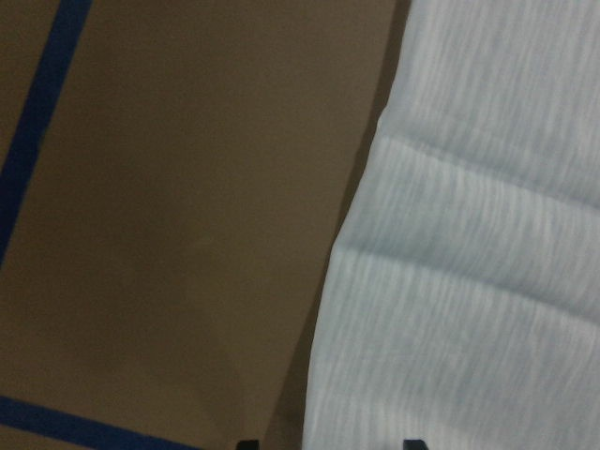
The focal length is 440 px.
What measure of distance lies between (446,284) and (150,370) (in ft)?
0.363

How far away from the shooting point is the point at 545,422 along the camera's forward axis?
169 mm

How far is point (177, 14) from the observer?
0.150m

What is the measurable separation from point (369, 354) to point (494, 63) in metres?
0.118

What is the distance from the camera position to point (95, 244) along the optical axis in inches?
5.79

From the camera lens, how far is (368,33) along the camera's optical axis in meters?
0.158

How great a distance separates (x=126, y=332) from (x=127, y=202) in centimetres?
4.4

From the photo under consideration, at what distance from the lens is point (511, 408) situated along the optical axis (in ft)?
0.548

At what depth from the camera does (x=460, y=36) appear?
16.2 centimetres

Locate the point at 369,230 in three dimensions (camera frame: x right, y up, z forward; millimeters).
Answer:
(25, -1, 159)

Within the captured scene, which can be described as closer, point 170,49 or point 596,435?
point 170,49

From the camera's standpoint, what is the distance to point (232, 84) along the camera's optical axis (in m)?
0.153

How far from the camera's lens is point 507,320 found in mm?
166

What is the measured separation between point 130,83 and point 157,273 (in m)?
0.065

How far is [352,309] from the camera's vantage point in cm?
15.8

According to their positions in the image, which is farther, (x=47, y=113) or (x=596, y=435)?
(x=596, y=435)

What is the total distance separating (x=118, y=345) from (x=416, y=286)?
0.352ft

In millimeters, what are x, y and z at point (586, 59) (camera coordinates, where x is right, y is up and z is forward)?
(111, 65, 168)

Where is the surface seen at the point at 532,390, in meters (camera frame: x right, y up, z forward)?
(0.089, -0.063, 0.168)

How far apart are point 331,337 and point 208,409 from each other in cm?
5.0
